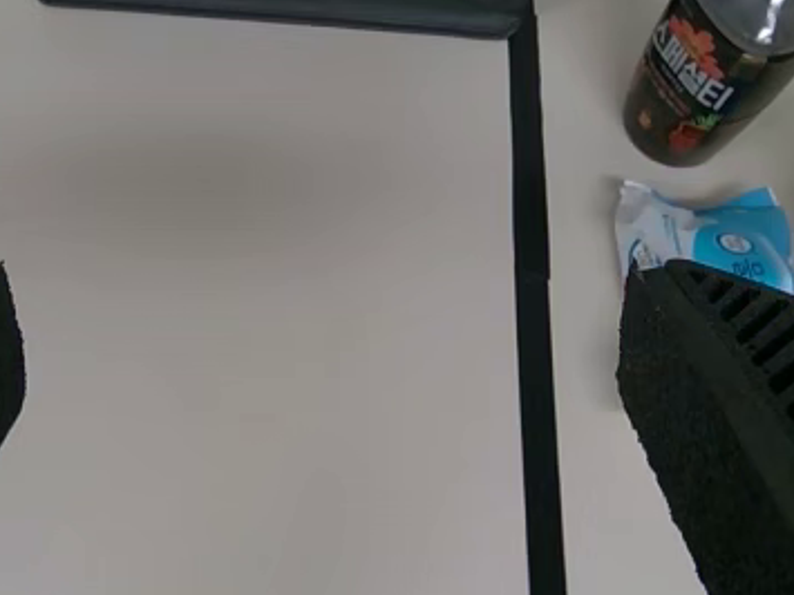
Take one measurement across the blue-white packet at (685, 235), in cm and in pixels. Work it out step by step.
True size ≈ 8.7 cm
Edges: (615, 232), (791, 241)
Size in pixels = sqrt((791 - 615)^2 + (241 - 232)^2) = 176 px
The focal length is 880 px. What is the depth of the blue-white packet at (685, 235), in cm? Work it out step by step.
Distance from the camera = focal length * true size / size in pixels = 880 * 8.7 / 176 = 43.5 cm
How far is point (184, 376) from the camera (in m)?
0.434
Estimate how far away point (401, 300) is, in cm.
46.0
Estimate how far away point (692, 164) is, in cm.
50.7
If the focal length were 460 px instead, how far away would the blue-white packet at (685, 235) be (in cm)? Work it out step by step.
Distance from the camera = focal length * true size / size in pixels = 460 * 8.7 / 176 = 22.7 cm
